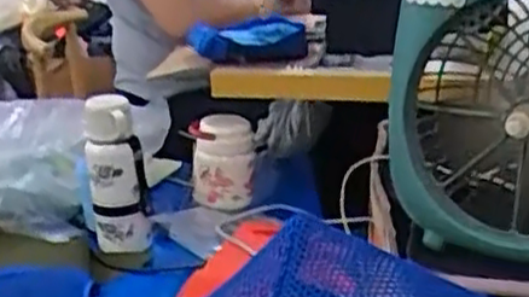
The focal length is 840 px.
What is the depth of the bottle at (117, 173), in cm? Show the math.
Edges: (105, 93), (127, 254)
True span: about 22.9 cm
Span in the image = sqrt((127 - 105)^2 + (254 - 93)^2) = 162 px
Depth = focal length * true span / span in the image = 840 * 22.9 / 162 = 118.7 cm
